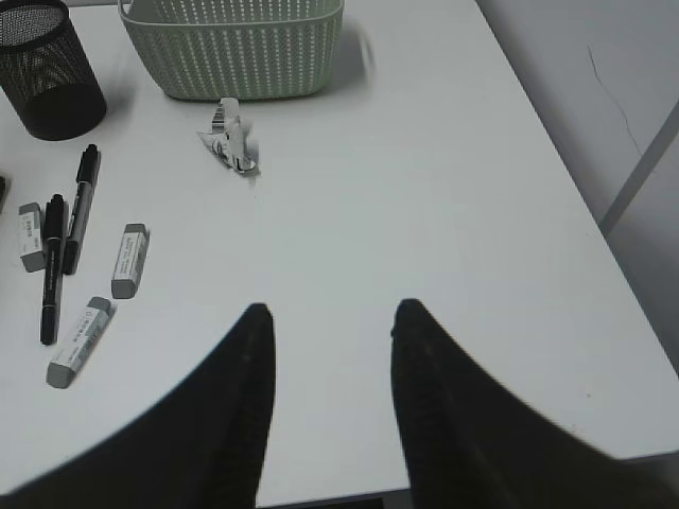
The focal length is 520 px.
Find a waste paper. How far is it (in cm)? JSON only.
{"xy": [234, 143], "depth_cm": 44.1}
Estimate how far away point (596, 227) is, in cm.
41.5
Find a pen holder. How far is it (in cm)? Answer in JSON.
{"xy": [48, 69], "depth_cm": 42.5}
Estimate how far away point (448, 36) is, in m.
0.57
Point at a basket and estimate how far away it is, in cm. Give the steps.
Pixel: (234, 48)
Edge pixels: (137, 50), (335, 50)
Size in the image = 335 - 137 = 198 px
Actual size ≈ 17.5 cm
Distance = focal length · actual size / size in the image = 520 · 17.5 / 198 = 46.0 cm
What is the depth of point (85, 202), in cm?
42.4
